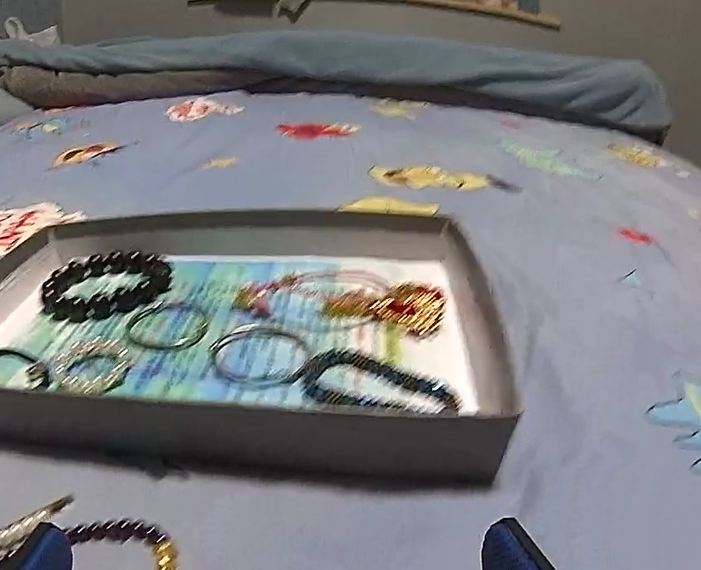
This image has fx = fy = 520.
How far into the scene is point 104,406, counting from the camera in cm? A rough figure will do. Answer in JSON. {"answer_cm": 17}
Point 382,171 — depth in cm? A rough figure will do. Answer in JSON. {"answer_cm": 56}
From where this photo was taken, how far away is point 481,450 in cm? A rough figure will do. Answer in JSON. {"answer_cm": 17}
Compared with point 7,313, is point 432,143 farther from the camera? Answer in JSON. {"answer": true}
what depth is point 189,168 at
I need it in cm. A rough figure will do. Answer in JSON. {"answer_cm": 58}
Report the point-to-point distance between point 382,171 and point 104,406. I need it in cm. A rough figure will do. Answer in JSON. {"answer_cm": 45}
